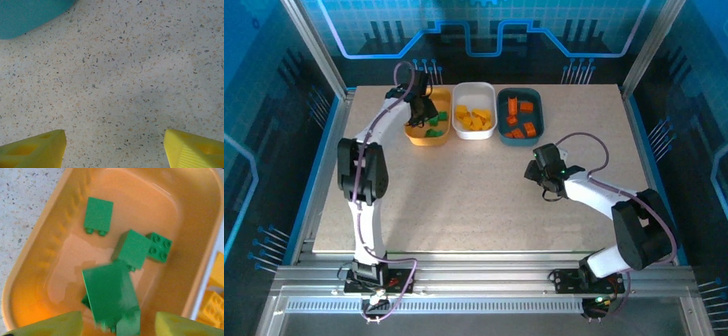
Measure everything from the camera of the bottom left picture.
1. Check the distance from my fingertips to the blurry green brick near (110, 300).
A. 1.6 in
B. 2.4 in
B
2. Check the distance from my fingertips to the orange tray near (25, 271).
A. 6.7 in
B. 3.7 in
B
